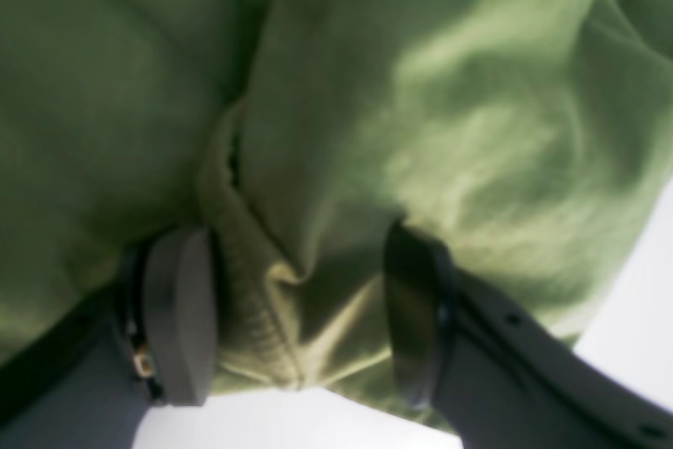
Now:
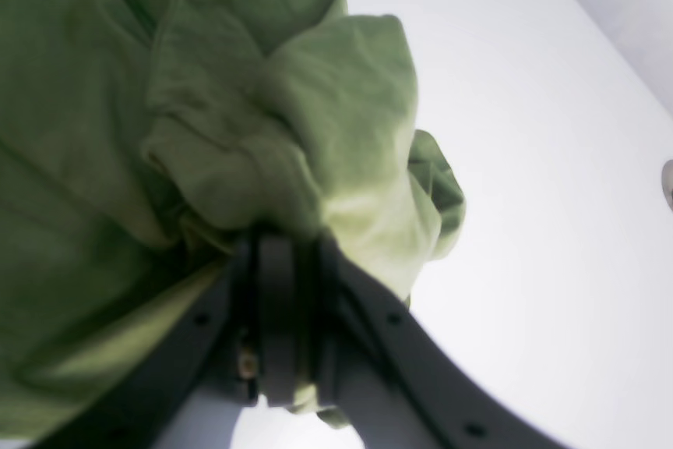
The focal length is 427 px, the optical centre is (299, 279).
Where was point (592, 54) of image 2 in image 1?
out of view
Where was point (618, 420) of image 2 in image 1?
out of view
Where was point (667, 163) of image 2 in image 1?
out of view
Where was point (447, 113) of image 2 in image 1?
out of view
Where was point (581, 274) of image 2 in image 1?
out of view
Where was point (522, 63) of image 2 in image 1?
out of view
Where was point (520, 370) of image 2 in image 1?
out of view
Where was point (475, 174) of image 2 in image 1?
out of view
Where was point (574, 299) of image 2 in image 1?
out of view
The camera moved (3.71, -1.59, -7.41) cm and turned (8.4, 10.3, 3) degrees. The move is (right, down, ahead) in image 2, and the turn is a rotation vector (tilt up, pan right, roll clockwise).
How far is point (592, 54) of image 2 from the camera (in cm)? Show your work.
Same point in image 1: out of view, so can't triangulate
Depth by eye ≈ 42.0 cm
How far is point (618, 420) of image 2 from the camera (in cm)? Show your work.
Same point in image 1: out of view, so can't triangulate
Depth by eye ≈ 35.7 cm
